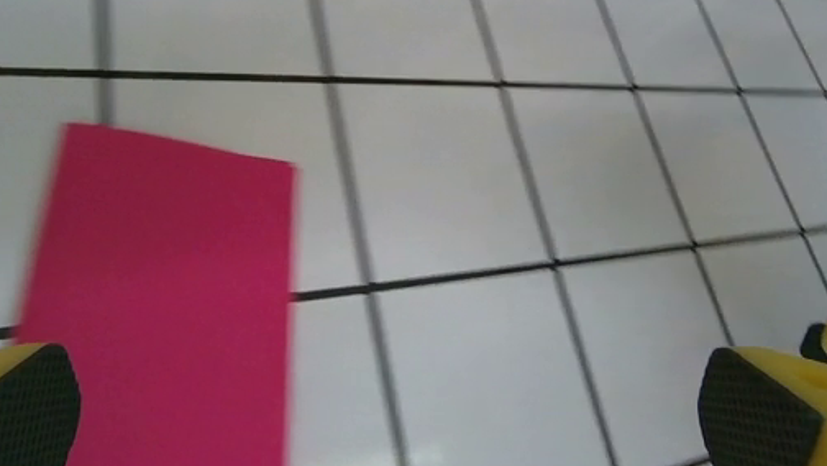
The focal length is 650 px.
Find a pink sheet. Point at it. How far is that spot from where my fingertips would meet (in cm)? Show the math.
Where the fingertips would meet: at (389, 376), depth ≈ 9.4 cm
Pink sheet: at (161, 279), depth ≈ 24.1 cm
Forward = object depth − fingertip depth = 24.1 − 9.4 = 14.7 cm
Right of the fingertips ≈ -8.2 cm
Down from the fingertips ≈ 1.8 cm
Total distance = √(forward² + right² + down²) = √(14.7² + (-8.2)² + 1.8²) = 16.9 cm
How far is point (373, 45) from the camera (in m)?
0.329
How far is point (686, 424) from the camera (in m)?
0.307
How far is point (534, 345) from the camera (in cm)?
29.2
